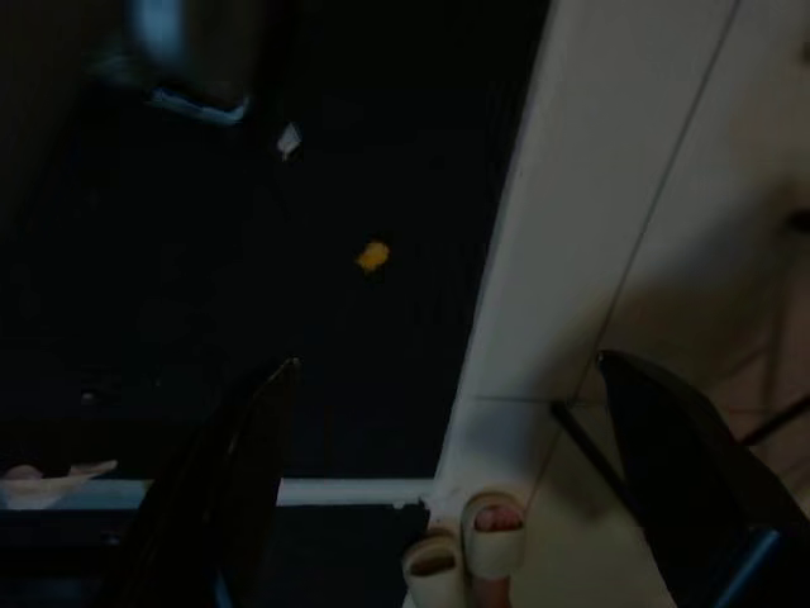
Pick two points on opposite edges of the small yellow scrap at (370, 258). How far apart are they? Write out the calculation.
Real size ≈ 3.8 cm
Edge pixels: (362, 268), (385, 244)
Apparent size = sqrt((385 - 362)^2 + (268 - 244)^2) = 33 px
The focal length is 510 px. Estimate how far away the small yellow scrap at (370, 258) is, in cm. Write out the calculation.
Depth = focal length * real size / apparent size = 510 * 3.8 / 33 = 58.7 cm
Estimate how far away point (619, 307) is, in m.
0.75
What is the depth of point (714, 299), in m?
0.81
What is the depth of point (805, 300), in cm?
83.6
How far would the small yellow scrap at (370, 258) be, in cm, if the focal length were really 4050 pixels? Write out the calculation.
Depth = focal length * real size / apparent size = 4050 * 3.8 / 33 = 466.4 cm
